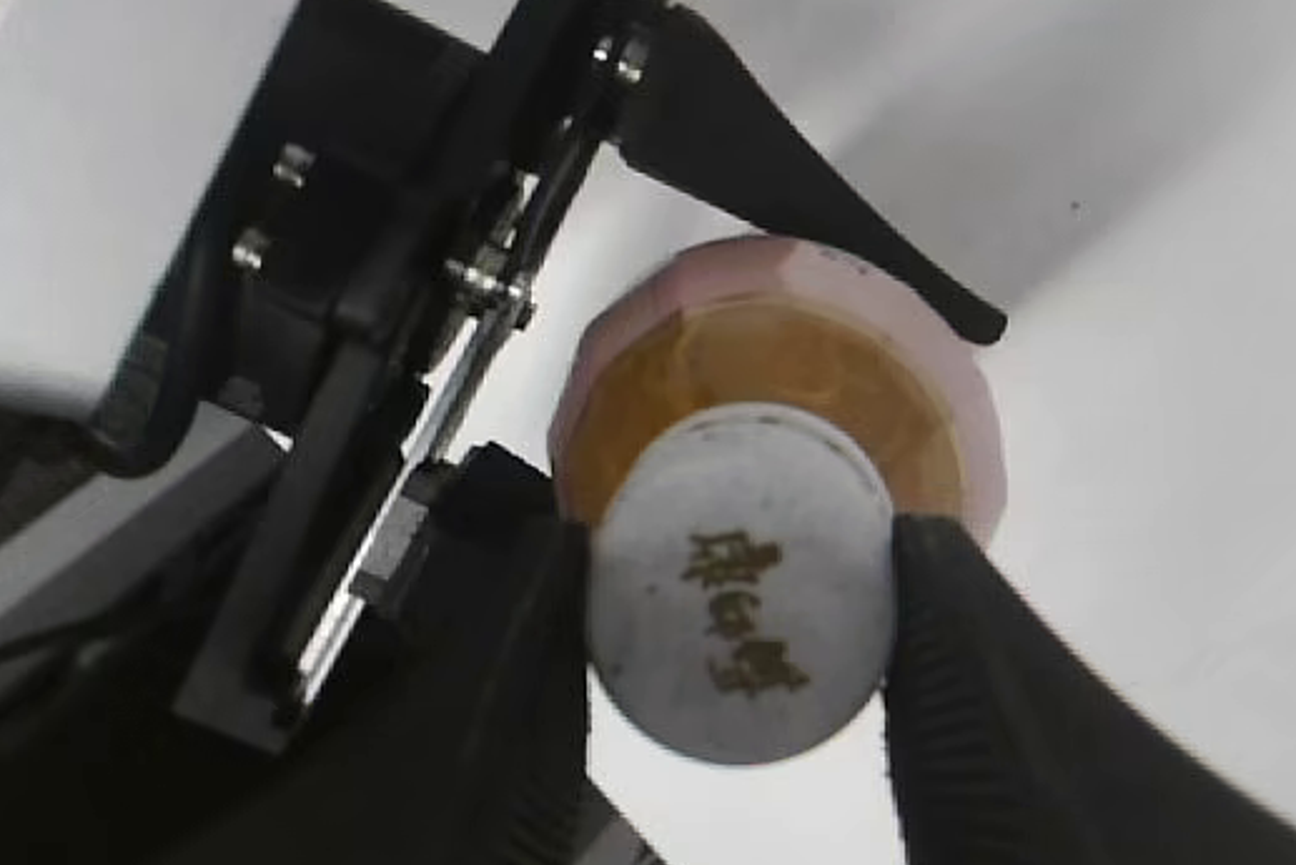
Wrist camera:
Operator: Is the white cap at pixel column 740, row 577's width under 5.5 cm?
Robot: yes
